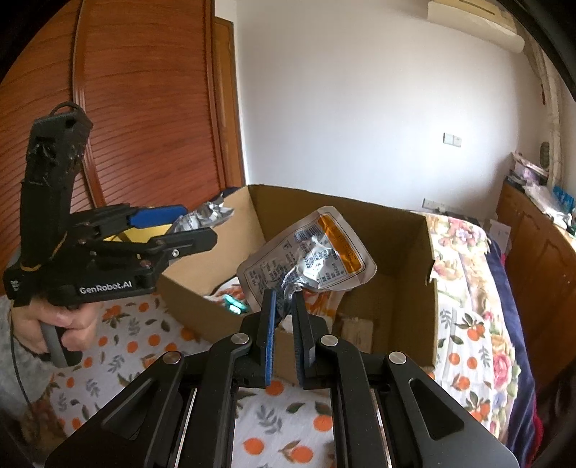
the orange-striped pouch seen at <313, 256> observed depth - 0.132 metres
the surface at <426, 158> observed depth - 1.446 metres
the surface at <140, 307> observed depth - 0.306 metres
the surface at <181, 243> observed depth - 0.151 metres
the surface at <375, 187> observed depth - 1.799 metres
